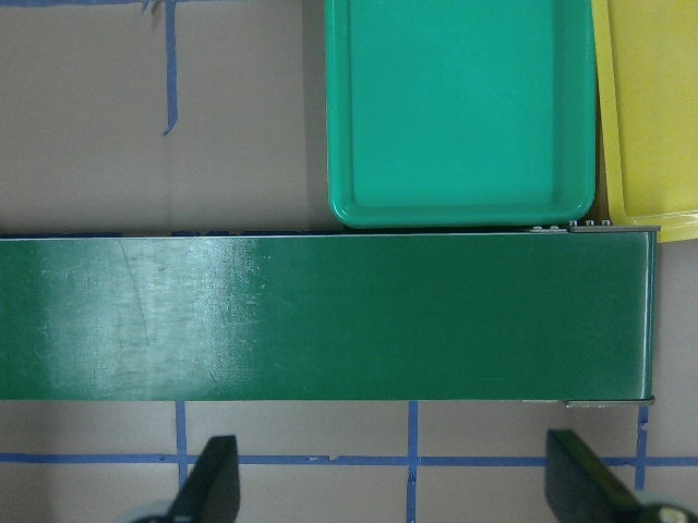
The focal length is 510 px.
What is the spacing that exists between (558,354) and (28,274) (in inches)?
19.08

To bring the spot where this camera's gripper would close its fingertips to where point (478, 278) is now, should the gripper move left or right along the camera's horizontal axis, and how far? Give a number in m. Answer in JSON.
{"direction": "right", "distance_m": 0.100}

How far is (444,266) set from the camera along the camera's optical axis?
447 millimetres

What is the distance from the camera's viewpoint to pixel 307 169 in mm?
516

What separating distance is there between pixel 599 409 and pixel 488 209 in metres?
0.240

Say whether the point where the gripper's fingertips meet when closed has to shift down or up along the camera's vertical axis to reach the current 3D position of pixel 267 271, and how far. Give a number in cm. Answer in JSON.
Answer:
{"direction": "up", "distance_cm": 4.8}

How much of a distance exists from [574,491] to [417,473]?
1.455ft

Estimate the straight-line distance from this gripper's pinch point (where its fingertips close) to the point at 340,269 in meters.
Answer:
0.296

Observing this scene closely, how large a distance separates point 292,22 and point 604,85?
304 millimetres

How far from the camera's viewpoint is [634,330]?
45.1 centimetres

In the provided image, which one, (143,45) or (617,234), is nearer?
(617,234)

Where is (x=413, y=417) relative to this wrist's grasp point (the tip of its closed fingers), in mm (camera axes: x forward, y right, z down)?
(372, 54, 107)

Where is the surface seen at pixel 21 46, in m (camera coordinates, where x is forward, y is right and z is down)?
(0.516, -0.338, -0.221)

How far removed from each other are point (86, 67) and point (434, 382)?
0.466 meters

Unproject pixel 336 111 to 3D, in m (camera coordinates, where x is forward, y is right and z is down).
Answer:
(0.488, -0.014, -0.144)

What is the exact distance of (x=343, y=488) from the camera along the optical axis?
0.542 m

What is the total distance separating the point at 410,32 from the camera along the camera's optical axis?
496 mm

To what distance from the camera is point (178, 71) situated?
1.681 ft

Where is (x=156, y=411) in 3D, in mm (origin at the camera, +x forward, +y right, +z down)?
(541, -208, 160)

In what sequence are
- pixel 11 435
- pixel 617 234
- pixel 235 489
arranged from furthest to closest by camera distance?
1. pixel 11 435
2. pixel 617 234
3. pixel 235 489

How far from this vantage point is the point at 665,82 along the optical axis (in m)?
0.492

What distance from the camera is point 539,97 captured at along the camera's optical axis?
0.497 metres

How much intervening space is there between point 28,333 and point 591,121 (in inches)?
21.97

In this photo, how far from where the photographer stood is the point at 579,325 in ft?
1.477

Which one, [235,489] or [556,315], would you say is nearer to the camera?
[235,489]

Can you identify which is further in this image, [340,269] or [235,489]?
[340,269]

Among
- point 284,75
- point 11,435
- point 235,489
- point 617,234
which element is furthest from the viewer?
point 11,435
